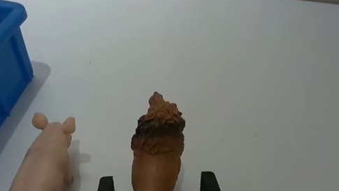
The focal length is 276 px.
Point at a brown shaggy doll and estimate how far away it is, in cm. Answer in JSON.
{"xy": [157, 156], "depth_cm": 16.4}
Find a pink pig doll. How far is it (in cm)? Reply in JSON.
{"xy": [42, 184], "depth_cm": 16.0}
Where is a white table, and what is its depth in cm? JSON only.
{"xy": [291, 85], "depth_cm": 30.0}
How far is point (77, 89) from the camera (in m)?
0.28
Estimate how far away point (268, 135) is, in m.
0.26
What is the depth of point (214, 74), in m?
0.30
